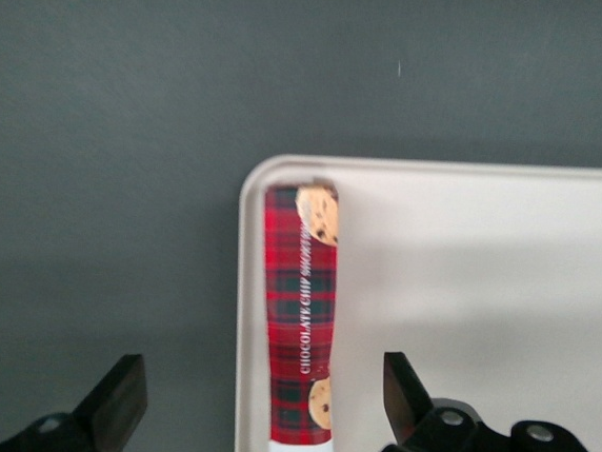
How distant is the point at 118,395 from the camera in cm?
12.6

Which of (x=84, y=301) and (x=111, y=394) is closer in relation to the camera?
(x=111, y=394)

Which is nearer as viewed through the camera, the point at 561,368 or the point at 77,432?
the point at 77,432

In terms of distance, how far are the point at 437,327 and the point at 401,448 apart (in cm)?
22.8

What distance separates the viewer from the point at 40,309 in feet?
0.888

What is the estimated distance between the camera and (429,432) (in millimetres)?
98

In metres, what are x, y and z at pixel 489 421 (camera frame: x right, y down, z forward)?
(0.143, 0.148, 0.311)

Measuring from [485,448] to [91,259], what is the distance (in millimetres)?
253

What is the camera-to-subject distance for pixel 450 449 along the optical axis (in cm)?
9.2

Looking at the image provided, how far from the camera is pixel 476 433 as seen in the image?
9.9 centimetres

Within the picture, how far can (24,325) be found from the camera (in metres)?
0.271

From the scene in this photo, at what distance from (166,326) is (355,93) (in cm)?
20.1

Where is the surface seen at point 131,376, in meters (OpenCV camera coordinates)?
(-0.057, 0.051, 0.136)

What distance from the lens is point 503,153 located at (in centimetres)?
28.2

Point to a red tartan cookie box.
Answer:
[300, 328]

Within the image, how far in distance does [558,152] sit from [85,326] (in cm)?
34.7

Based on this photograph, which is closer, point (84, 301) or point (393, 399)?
point (393, 399)

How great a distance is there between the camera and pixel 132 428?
135 millimetres
